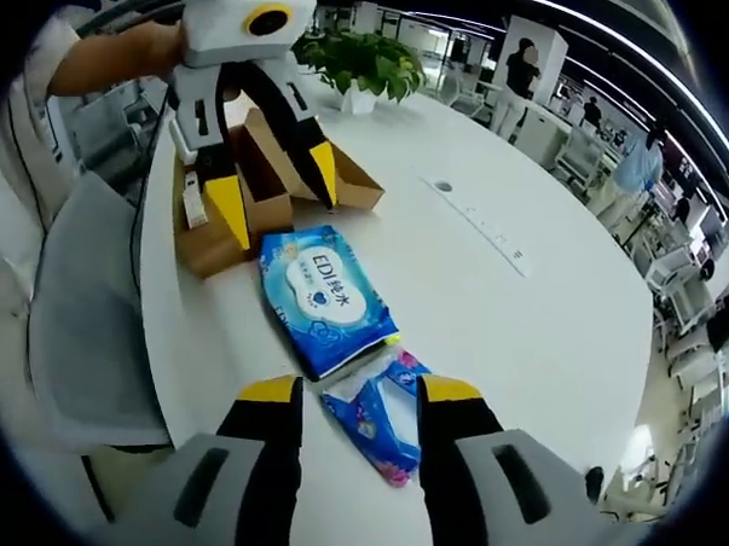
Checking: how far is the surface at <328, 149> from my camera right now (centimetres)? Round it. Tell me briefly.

From where the picture was taken, the surface at <328, 149> is about 17 cm away.

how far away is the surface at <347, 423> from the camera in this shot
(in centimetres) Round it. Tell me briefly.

The depth of the surface at <347, 423> is 20 cm.

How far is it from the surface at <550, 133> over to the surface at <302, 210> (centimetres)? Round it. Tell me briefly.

distance from the surface at <550, 133> to the surface at <302, 210> is roughly 295 cm

